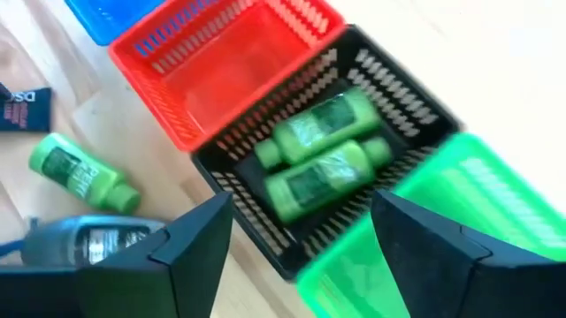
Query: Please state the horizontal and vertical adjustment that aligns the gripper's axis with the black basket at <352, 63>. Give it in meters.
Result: 0.05 m to the right / 0.05 m up
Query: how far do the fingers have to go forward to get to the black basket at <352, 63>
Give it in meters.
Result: 0.15 m
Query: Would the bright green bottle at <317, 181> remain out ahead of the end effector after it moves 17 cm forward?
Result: No
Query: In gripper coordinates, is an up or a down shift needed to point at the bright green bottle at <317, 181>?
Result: Down
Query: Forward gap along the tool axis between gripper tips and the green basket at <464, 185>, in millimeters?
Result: 97 mm
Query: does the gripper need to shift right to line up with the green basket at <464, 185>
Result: Yes
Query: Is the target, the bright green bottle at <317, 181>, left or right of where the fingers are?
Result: Right
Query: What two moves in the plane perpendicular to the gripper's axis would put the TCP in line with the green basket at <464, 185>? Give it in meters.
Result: 0.13 m to the right / 0.04 m down
